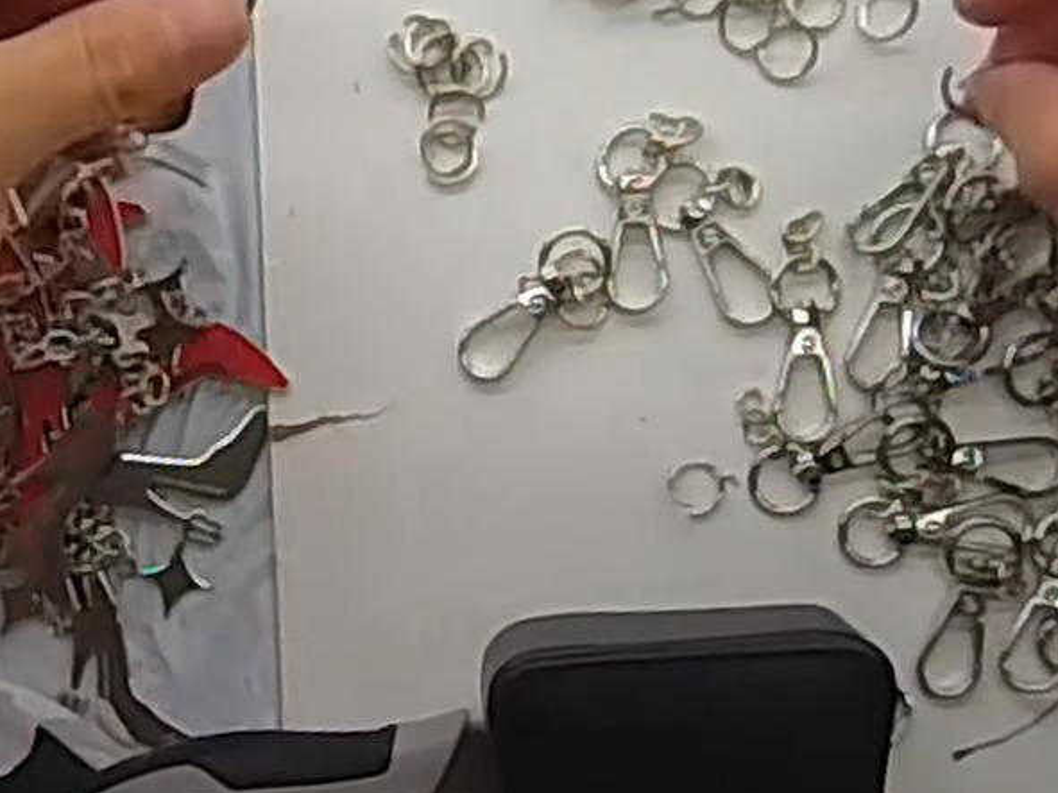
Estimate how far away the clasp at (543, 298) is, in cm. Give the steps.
Opposite edges: (603, 238), (472, 383)
Real size ≈ 4.3 cm
Size in pixels = √((603 - 472)² + (383 - 238)²) = 195 px
Focal length ≈ 1370 px
Distance = focal length · real size / size in pixels = 1370 · 4.3 / 195 = 30.2 cm
